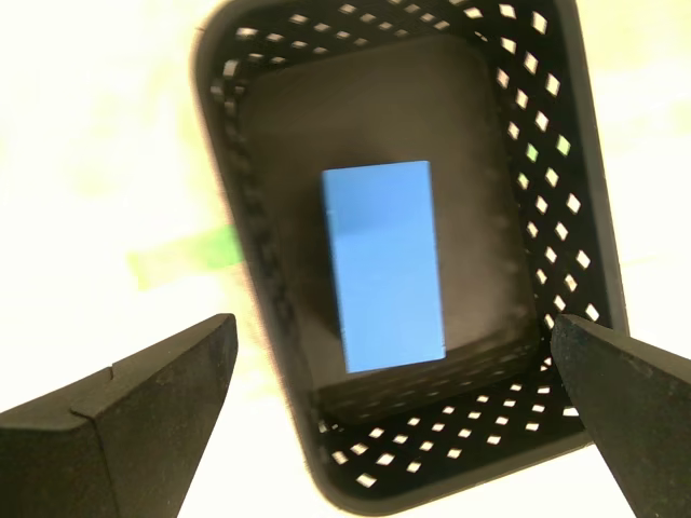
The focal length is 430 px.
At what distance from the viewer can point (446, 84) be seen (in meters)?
0.201

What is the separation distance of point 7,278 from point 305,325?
5.26 inches

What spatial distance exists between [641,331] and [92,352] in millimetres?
286

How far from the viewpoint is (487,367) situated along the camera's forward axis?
0.222 meters

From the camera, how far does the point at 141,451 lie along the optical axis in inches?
2.67

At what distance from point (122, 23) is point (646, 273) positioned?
0.287m

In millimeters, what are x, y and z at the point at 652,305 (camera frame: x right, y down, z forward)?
(167, 24, 235)

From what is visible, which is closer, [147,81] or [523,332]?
[147,81]

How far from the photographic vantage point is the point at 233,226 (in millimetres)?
144

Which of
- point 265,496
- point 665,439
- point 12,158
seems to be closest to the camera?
point 665,439

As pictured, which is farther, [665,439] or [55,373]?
[55,373]

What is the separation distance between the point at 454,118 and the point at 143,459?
0.620 feet

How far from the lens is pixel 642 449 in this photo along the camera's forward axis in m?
0.077

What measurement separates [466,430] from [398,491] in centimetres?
4.5

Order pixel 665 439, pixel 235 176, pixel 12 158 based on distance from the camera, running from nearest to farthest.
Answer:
1. pixel 665 439
2. pixel 235 176
3. pixel 12 158

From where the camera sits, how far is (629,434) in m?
0.080

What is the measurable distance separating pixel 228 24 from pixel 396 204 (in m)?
0.083

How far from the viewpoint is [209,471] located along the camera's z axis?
210 mm

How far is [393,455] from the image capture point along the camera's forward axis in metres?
0.189

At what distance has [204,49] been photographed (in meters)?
0.134

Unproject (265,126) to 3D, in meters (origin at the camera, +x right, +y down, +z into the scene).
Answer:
(-0.041, -0.062, 0.192)

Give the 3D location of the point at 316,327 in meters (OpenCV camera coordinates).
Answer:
(-0.018, 0.032, 0.207)
